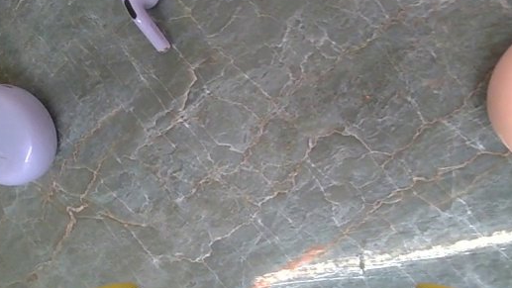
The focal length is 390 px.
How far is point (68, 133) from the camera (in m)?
0.192
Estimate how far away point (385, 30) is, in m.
0.142
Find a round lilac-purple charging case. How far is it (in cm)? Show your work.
Location: (6, 134)
Edge pixels: (6, 85), (6, 185)
Span in pixels = 185 − 85 = 100 px
Real span ≈ 4.8 cm
Distance = focal length × real span ÷ span in pixels = 390 × 4.8 ÷ 100 = 18.7 cm
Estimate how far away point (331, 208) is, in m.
0.166
